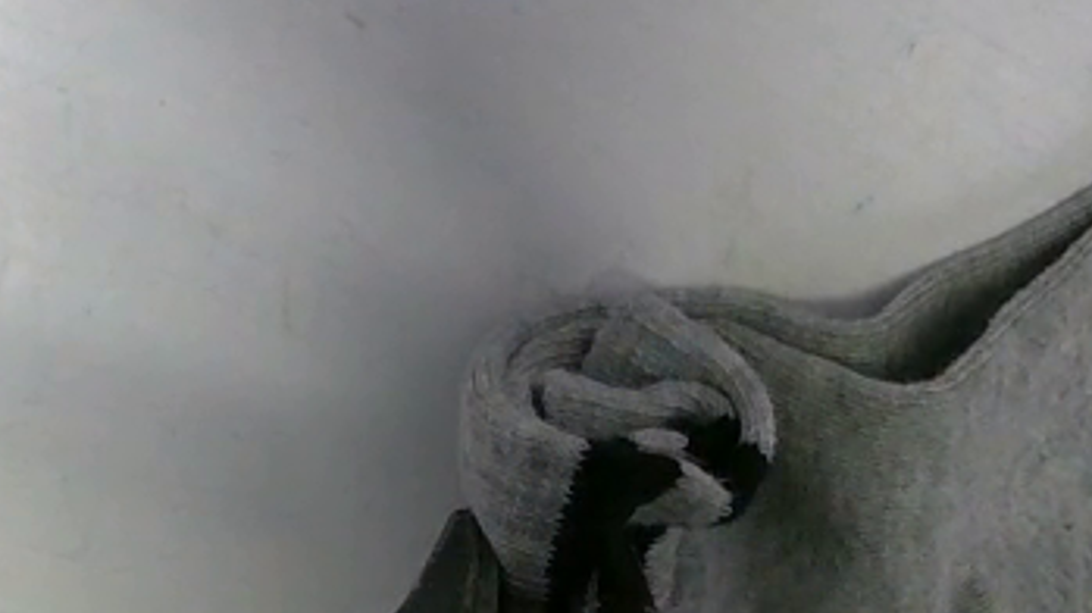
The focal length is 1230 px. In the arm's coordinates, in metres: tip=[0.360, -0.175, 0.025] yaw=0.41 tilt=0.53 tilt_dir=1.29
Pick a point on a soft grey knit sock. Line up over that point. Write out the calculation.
Soft grey knit sock: pixel (902, 501)
Going straight down, the gripper lands at: (517, 481)
Error right in the picture ≈ 0.055 m
Error up in the picture ≈ -0.010 m
Picture right, in the arm's axes = (cos(yaw), sin(yaw)) = (cos(0.41), sin(0.41)) = (0.917, 0.399)
Picture up, in the arm's axes = (-sin(yaw), cos(yaw)) = (-0.399, 0.917)
Move = error right × picture right + error up × picture up = 0.055 × (0.917, 0.399) + (-0.010) × (-0.399, 0.917) = (0.054, 0.013) m
Target = tip + move = (0.360, -0.175) + (0.054, 0.013) = (0.414, -0.162) m
Distance to move = √(0.054² + 0.013²) = 0.056 m
Lined up to begin with (within 0.02 m)? 0.056 ≥ 0.02, so no
